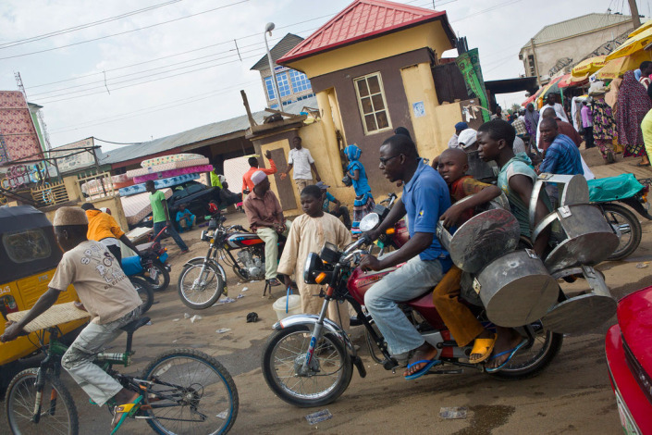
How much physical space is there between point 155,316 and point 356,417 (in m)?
5.18

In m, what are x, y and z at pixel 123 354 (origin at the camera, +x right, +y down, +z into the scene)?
(-1.54, 1.04, 3.51)

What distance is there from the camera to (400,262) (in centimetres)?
320

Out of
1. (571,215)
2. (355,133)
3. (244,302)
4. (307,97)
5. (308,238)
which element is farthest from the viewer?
(307,97)

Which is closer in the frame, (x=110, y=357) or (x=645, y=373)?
(x=645, y=373)

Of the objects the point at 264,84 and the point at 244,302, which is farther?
the point at 264,84

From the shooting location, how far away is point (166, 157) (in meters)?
19.7

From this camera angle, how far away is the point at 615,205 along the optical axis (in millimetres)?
5512

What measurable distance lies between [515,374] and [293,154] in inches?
347

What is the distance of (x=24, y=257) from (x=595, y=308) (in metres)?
5.58

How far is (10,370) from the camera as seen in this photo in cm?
495

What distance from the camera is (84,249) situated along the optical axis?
345cm

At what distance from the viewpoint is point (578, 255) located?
9.71ft

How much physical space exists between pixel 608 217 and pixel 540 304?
3534mm

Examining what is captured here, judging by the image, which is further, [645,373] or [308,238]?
[308,238]

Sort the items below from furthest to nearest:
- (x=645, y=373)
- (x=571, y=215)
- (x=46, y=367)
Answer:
(x=46, y=367)
(x=571, y=215)
(x=645, y=373)

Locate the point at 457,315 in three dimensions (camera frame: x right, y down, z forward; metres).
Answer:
(0.90, 0.67, 3.17)

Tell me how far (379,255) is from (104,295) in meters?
2.32

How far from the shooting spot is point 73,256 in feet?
11.0

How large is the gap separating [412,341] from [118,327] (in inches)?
87.9

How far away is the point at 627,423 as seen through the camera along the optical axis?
1.96 m

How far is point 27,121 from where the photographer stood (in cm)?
3012

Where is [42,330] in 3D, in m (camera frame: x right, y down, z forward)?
(-2.28, 0.91, 3.71)
